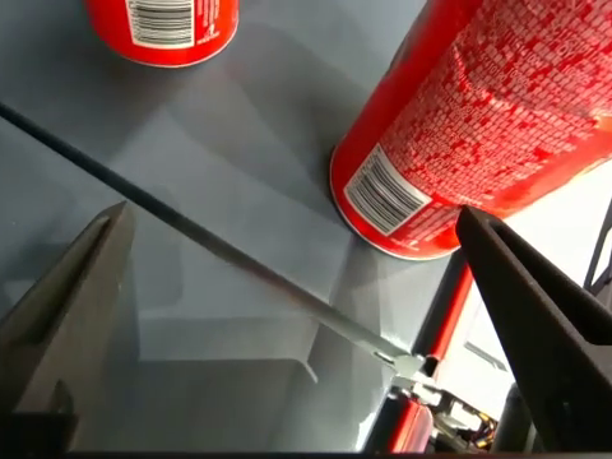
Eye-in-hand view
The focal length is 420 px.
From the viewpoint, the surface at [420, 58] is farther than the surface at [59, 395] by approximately 4.1 cm.
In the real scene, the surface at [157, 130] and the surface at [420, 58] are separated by 10.7 cm, point to point.
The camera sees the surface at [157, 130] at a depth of 17.1 cm.
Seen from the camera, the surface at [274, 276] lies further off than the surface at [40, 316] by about 8.0 cm.
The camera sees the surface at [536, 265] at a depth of 10.4 cm.
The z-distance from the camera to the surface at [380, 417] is 14.8 cm.
